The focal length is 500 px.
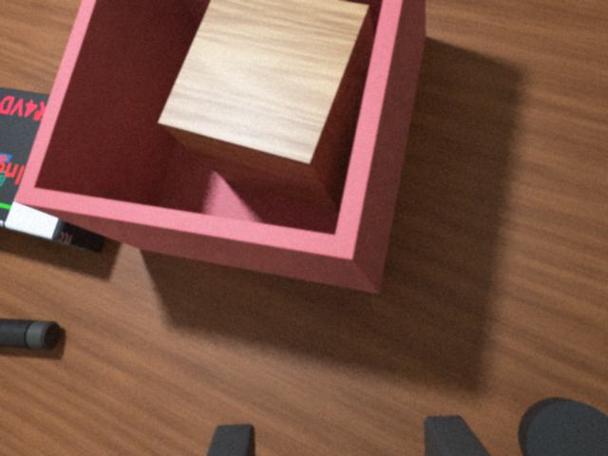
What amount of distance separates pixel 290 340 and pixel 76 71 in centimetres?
11.5

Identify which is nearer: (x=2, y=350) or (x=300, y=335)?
(x=300, y=335)

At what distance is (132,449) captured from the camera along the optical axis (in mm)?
190

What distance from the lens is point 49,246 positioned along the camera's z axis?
0.726 ft

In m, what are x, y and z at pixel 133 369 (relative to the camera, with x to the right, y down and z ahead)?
(-0.067, 0.055, 0.198)

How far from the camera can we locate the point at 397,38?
5.31 inches

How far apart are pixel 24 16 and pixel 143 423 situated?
0.213m

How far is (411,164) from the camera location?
0.191 m

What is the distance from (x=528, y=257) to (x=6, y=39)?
26.8 centimetres

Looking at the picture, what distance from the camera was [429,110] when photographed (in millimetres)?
195

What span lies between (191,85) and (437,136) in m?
0.093

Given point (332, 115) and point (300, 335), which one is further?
point (300, 335)

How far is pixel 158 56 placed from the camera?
19.5cm

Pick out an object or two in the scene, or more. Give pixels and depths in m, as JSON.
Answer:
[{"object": "bin", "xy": [152, 167], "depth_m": 0.202}, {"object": "cube", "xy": [275, 94], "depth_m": 0.149}, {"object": "cap", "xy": [563, 429], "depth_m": 0.144}]

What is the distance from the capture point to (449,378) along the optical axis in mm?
170

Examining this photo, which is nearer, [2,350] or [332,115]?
[332,115]

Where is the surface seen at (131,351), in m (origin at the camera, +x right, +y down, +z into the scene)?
(-0.068, 0.049, 0.200)

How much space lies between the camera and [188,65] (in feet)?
0.524
